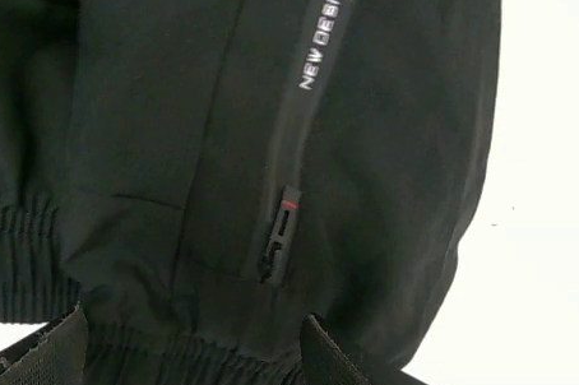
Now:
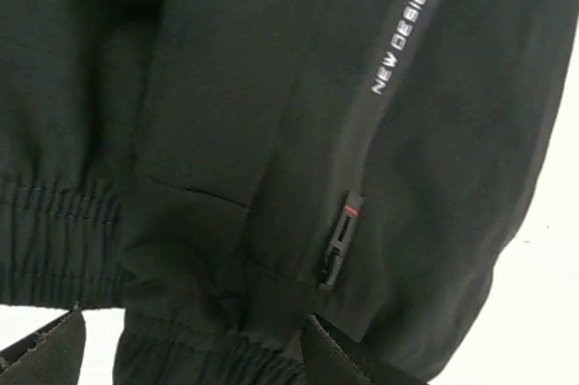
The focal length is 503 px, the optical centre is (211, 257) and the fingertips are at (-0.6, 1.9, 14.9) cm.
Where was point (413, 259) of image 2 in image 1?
[363, 248]
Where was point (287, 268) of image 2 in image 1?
[230, 266]
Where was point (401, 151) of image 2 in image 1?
[337, 142]
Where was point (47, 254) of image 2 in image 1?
out of view
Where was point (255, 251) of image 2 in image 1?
[196, 252]
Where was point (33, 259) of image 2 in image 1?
out of view
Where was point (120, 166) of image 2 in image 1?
[56, 180]
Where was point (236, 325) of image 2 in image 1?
[189, 327]
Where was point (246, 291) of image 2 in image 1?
[195, 292]
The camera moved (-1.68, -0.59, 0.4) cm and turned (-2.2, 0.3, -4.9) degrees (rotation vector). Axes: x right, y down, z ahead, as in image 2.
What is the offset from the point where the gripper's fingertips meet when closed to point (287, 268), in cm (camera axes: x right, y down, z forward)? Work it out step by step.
Match in image 1: (230, 266)
Lens distortion: small
Without the rotation = (230, 266) rotated by (2.2, -0.3, 4.9) degrees = (227, 248)
Parallax in x = 227 − 287 = -60 px
Pixels from centre = 227 − 211 = 16 px
Depth = (focal length × move right − pixels from centre × move ahead) ÷ parallax = (503 × (-1.68) − 16 × 0.4) ÷ (-60) = (-845.04 − 6.4) ÷ (-60) = -851.44 ÷ (-60) = 14.2 cm
Right of the camera = (x − centre x) × depth ÷ focal length = (287 − 211) × 14.2 ÷ 503 = 2.1 cm
Down from the camera = (y − centre y) × depth ÷ focal length = (268 − 257) × 14.2 ÷ 503 = 0.3 cm
Offset = (right, down, depth) − fingertips = (2.1, 0.3, 14.2) − (-0.6, 1.9, 14.9) = (2.7, -1.6, -0.7) cm
Is that point where the fingertips would close? maybe
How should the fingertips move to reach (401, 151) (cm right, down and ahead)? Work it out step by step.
Match in image 1: (337, 142)
Lens distortion: small
Without the rotation = (337, 142) rotated by (2.2, -0.3, 4.9) degrees = (346, 133)
Parallax in x = 346 − 401 = -55 px
Pixels from centre = 346 − 211 = 135 px
Depth = (focal length × move right − pixels from centre × move ahead) ÷ parallax = (503 × (-1.68) − 135 × 0.4) ÷ (-55) = (-845.04 − 54) ÷ (-55) = -899.04 ÷ (-55) = 16.3 cm
Right of the camera = (x − centre x) × depth ÷ focal length = (401 − 211) × 16.3 ÷ 503 = 6.2 cm
Down from the camera = (y − centre y) × depth ÷ focal length = (151 − 257) × 16.3 ÷ 503 = -3.4 cm
Offset = (right, down, depth) − fingertips = (6.2, -3.4, 16.3) − (-0.6, 1.9, 14.9) = (6.8, -5.3, 1.4) cm
Is that point where the fingertips would close? no
